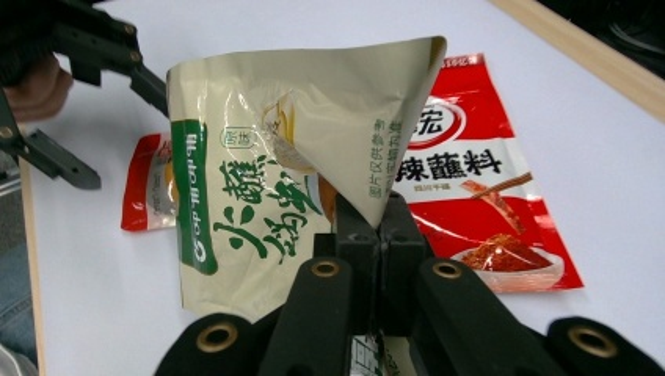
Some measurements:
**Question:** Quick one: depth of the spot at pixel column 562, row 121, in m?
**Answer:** ~0.300 m

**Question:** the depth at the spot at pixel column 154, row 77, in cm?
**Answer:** ~23.9 cm

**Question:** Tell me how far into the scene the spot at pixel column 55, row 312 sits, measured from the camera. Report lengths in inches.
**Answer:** ~9.1 in

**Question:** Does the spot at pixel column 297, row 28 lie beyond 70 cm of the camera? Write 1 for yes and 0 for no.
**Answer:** 0

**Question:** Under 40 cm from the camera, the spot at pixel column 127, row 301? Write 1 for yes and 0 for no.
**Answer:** 1

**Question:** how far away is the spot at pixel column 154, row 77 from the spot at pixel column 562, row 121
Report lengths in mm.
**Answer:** ~335 mm

